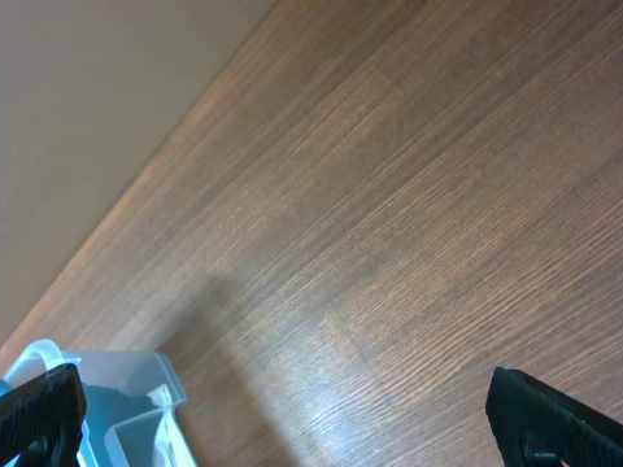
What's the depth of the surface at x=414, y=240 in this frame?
13.7 in.
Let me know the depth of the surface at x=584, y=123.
12.0 in.
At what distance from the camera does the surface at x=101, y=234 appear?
20.8 in.
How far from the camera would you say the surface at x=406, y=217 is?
13.9 in.
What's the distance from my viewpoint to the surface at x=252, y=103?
17.5 in.
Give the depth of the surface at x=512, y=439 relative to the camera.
3.5 in.
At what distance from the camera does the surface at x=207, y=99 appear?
18.7 in.
